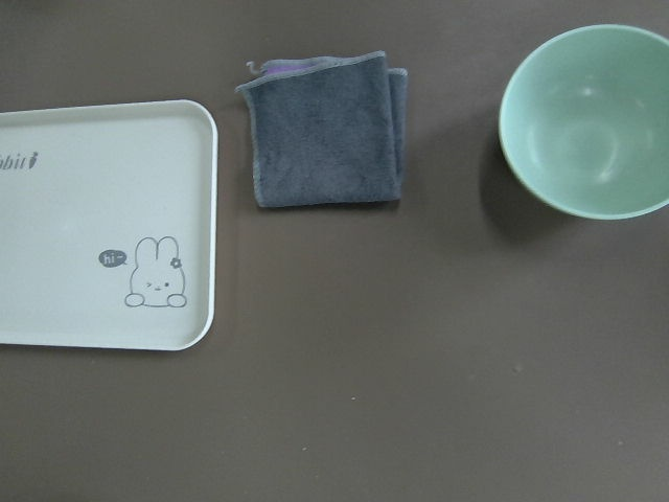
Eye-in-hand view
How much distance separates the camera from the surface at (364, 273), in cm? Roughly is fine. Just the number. 40
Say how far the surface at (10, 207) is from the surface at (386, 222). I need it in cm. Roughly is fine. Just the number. 37
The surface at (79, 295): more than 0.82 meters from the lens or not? no
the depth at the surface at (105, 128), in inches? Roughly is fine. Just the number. 18
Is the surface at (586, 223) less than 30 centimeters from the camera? no
